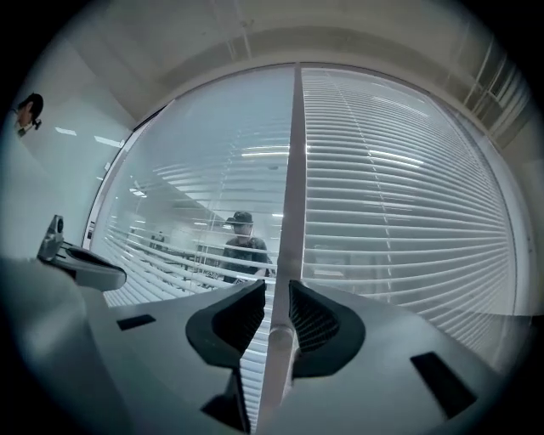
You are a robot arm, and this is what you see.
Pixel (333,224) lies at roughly 7.2in from the camera.
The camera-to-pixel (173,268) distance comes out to 8.3in.
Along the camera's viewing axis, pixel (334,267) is 6.4in out.
